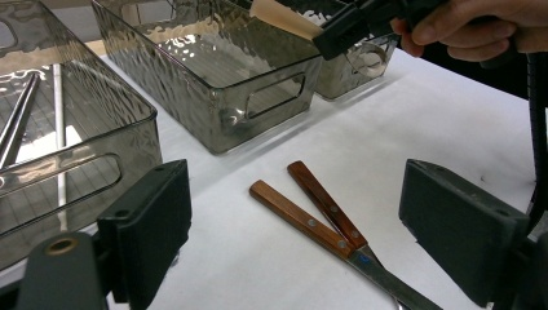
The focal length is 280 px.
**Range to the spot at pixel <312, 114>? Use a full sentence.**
The camera's distance to the spot at pixel <312, 114> comes out to 35 centimeters.

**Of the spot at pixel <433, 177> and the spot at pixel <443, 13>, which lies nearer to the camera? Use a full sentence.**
Depth-wise, of the spot at pixel <433, 177> and the spot at pixel <443, 13>, the nearer is the spot at pixel <433, 177>.

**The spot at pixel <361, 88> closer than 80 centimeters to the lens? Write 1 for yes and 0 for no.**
1

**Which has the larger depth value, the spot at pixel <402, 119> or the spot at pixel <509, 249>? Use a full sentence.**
Of the spot at pixel <402, 119> and the spot at pixel <509, 249>, the camera is farther from the spot at pixel <402, 119>.

